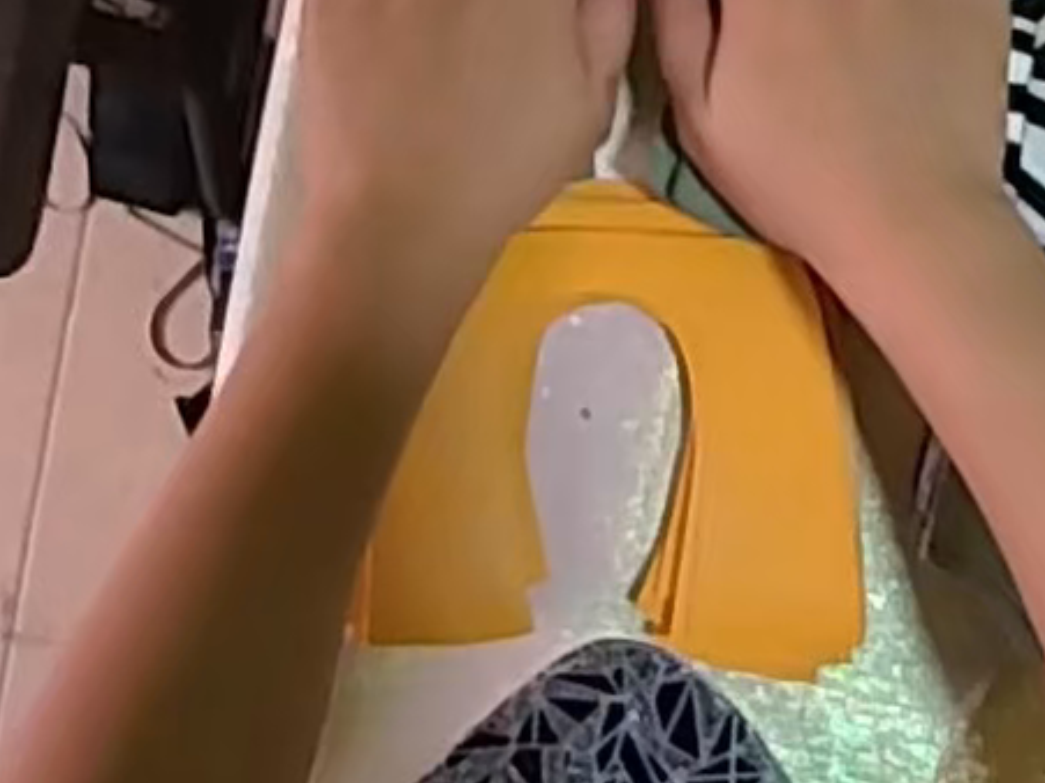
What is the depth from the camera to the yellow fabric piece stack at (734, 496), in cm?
50.6
